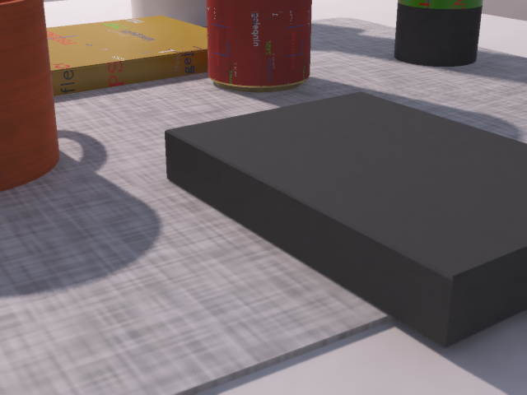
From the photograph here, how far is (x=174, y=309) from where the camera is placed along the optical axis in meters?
0.235

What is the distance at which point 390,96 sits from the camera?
46.5 centimetres

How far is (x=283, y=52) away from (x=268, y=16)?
0.079ft

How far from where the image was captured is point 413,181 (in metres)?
0.271

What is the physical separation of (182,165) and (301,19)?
7.15 inches

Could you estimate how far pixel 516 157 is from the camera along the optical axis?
295 millimetres

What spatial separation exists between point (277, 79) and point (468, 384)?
294mm

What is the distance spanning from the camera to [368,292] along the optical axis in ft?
0.778

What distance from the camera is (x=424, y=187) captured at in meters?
0.266

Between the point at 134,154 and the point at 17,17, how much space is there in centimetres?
8.6

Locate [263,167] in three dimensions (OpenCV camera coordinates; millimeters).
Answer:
(0, -11, 284)

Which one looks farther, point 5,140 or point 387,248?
point 5,140

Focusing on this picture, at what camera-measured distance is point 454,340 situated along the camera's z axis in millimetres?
216

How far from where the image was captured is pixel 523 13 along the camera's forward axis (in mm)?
808

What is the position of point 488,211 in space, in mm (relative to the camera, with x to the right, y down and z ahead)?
(73, 5, 247)

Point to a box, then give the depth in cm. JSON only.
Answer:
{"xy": [375, 203], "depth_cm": 25.3}

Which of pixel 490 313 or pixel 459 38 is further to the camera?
pixel 459 38

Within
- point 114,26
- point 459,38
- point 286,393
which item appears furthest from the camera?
point 114,26
